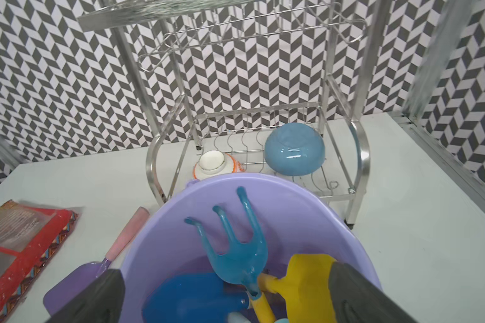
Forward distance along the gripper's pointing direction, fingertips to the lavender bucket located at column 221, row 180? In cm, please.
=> 13.8 centimetres ahead.
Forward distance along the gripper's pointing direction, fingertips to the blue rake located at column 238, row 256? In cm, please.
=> 10.9 centimetres ahead.
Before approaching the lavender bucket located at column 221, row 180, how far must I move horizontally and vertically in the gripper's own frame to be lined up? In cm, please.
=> You'd move 0.9 centimetres right and 4.5 centimetres down.
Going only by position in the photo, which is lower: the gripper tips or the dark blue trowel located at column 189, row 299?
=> The dark blue trowel located at column 189, row 299 is lower in the photo.
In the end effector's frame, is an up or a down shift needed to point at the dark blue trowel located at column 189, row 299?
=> Go down.
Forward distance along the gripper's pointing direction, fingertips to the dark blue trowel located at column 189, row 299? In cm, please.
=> 7.6 centimetres ahead.
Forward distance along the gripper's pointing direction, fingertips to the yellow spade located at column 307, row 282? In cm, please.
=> 7.8 centimetres ahead.
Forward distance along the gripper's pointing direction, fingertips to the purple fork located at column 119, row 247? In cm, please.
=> 21.8 centimetres ahead.
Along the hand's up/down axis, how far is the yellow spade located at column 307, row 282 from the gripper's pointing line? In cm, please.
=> Target offset 12.1 centimetres down.
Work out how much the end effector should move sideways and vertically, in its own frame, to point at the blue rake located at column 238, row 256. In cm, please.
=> The sideways and vertical offset from the gripper's axis to the blue rake located at column 238, row 256 is 2.9 centimetres right and 12.5 centimetres down.
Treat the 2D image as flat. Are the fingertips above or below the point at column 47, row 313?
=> The fingertips appear above the point at column 47, row 313 in the 2D image.
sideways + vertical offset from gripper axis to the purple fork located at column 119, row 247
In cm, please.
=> Move the gripper 17.7 centimetres left and 23.9 centimetres down.
